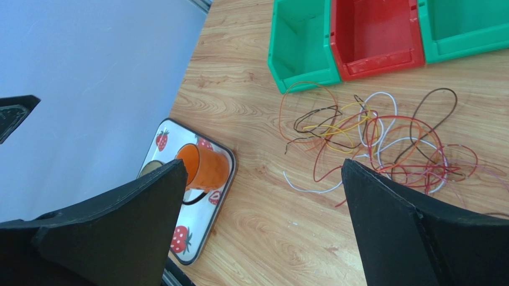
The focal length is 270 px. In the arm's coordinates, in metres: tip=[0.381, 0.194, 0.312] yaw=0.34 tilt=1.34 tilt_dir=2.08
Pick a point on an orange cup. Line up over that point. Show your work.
Orange cup: pixel (205, 162)
Going straight down, the gripper lands at: (393, 215)
Gap right in the image ≈ -0.309 m
Gap up in the image ≈ 0.118 m
Image right, in the arm's axes = (cos(yaw), sin(yaw)) = (cos(0.34), sin(0.34)) = (0.943, 0.333)
Image up, in the arm's axes = (-sin(yaw), cos(yaw)) = (-0.333, 0.943)
Move = gap right · image right + gap up · image up = -0.309 · (0.943, 0.333) + 0.118 · (-0.333, 0.943) = (-0.331, 0.008) m
Target = tip + move = (0.381, 0.194) + (-0.331, 0.008) = (0.050, 0.202) m
Distance to move = √((-0.331)² + 0.008²) = 0.331 m
Lined up before moving (within 0.02 m)? 0.331 ≥ 0.02, so no
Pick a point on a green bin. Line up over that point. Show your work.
Green bin: pixel (300, 55)
Going straight down, the gripper lands at: (393, 215)
Gap right in the image ≈ -0.113 m
Gap up in the image ≈ 0.315 m
Image right, in the arm's axes = (cos(yaw), sin(yaw)) = (cos(0.34), sin(0.34)) = (0.943, 0.333)
Image up, in the arm's axes = (-sin(yaw), cos(yaw)) = (-0.333, 0.943)
Move = gap right · image right + gap up · image up = -0.113 · (0.943, 0.333) + 0.315 · (-0.333, 0.943) = (-0.211, 0.259) m
Target = tip + move = (0.381, 0.194) + (-0.211, 0.259) = (0.170, 0.453) m
Distance to move = √((-0.211)² + 0.259²) = 0.334 m
Lined up before moving (within 0.02 m)? 0.334 ≥ 0.02, so no
